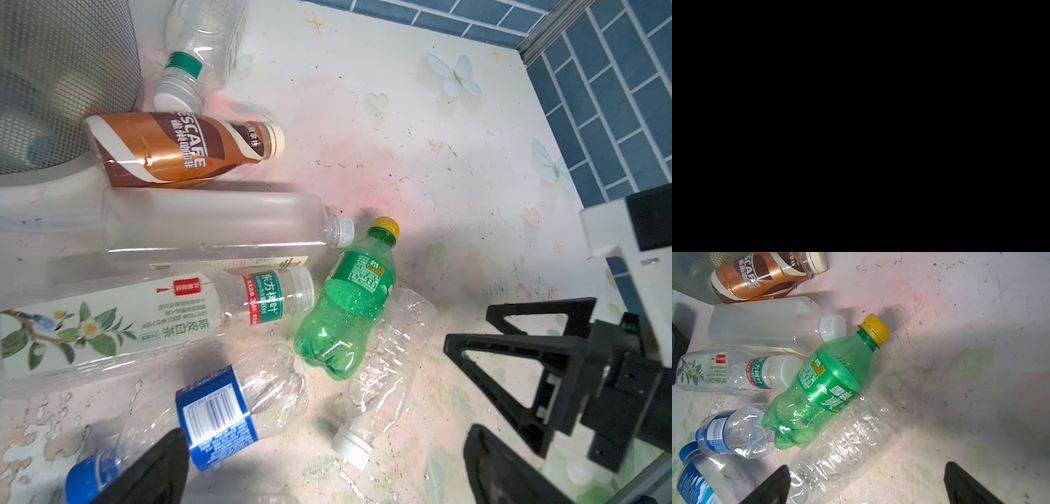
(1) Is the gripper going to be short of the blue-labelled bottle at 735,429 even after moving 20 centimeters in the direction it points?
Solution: no
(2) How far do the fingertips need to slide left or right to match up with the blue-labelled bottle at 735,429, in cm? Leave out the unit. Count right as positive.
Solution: -15.3
